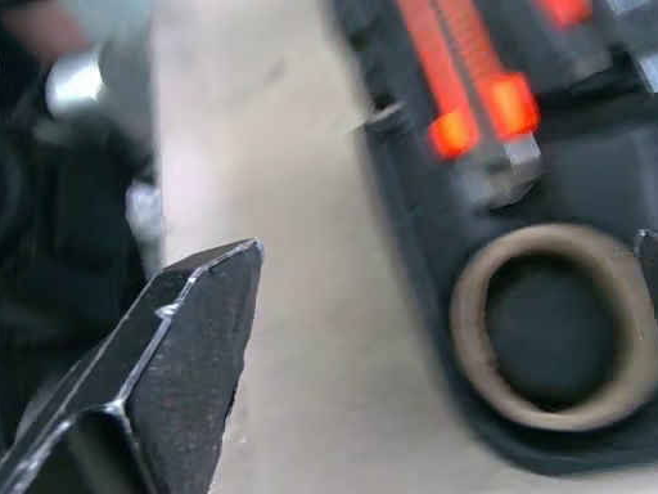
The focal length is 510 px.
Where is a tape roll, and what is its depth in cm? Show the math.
Pixel: (555, 331)
Edge pixels: (526, 228), (582, 431)
Size in the image = sqrt((582 - 526)^2 + (431 - 228)^2) = 211 px
Real size ≈ 5.3 cm
Distance = focal length * real size / size in the image = 510 * 5.3 / 211 = 12.8 cm
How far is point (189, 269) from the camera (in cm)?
7.5
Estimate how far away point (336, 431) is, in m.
0.148
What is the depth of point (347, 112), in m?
0.190
